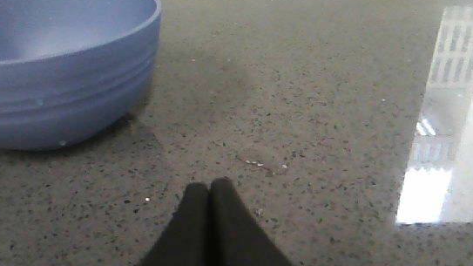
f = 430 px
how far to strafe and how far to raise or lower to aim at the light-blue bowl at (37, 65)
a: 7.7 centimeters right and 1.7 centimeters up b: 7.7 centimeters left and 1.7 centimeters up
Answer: b
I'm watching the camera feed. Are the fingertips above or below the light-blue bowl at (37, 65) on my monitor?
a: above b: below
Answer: b
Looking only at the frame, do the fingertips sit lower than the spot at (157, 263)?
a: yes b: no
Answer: b
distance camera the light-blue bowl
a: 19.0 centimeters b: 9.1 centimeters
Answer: a
